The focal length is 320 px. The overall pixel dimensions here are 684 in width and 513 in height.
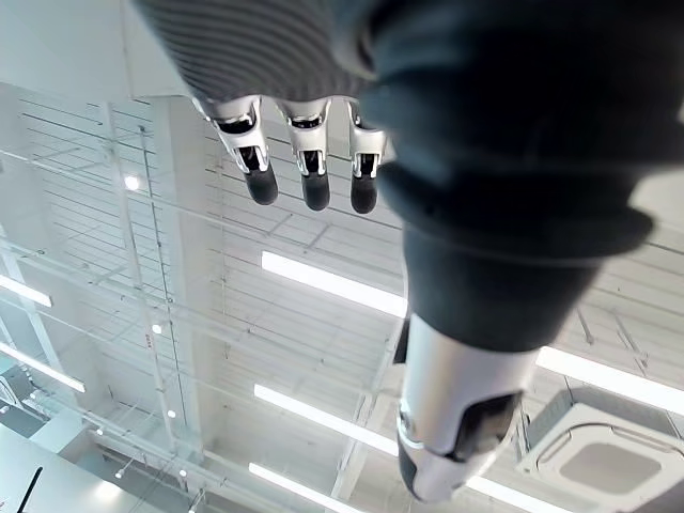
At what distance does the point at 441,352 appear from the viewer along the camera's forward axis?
0.061 metres

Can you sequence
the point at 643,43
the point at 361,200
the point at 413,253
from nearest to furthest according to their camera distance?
the point at 643,43
the point at 413,253
the point at 361,200

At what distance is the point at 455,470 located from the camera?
0.067 m

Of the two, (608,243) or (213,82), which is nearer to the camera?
(608,243)

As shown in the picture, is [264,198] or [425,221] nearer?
[425,221]

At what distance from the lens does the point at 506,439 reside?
77 mm

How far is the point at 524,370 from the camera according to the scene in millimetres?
61

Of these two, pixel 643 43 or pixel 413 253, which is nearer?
pixel 643 43

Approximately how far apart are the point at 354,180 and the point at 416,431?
13.1 cm

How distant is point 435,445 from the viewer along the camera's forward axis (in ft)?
0.233

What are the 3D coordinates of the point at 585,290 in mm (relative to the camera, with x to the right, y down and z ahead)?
(39, 4, 54)

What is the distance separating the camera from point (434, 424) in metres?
0.069

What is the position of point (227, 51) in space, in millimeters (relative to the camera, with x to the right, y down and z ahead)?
(-23, -40, 61)

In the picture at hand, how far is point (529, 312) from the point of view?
52 millimetres

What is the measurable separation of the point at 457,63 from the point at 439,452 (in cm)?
7.3

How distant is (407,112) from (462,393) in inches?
2.03

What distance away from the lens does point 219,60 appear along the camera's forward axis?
0.209ft

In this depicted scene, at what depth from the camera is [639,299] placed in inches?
69.00

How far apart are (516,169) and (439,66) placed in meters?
0.017

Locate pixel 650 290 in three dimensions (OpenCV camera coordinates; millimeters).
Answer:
(1584, 126, 1717)

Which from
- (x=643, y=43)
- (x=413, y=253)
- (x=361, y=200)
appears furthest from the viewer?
(x=361, y=200)

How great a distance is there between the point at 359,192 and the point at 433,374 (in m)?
0.128

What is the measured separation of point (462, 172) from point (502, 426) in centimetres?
5.2
